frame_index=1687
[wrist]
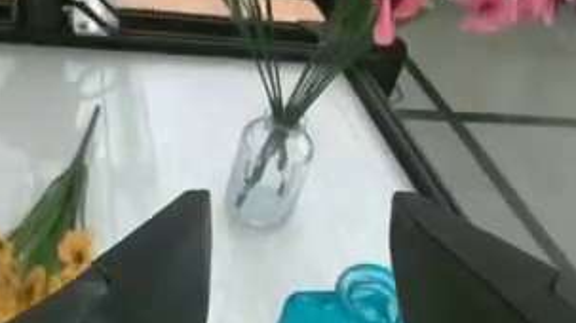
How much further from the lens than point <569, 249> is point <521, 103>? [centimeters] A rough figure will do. 67
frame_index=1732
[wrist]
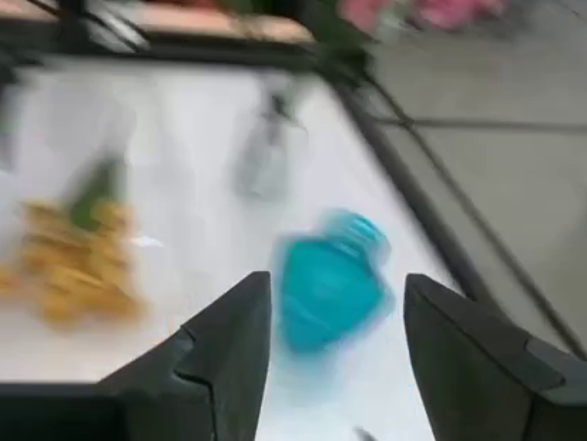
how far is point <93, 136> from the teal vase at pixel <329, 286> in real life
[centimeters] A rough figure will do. 34
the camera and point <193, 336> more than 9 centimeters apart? no
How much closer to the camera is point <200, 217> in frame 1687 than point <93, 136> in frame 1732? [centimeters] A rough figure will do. 41
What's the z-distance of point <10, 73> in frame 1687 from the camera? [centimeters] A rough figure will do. 59
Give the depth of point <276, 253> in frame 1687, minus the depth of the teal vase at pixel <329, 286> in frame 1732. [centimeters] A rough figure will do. 19
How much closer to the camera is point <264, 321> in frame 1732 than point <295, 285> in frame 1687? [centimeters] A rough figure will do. 40
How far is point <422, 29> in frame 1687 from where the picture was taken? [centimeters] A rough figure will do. 302
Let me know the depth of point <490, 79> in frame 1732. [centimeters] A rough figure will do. 306
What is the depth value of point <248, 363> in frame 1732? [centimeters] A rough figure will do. 8
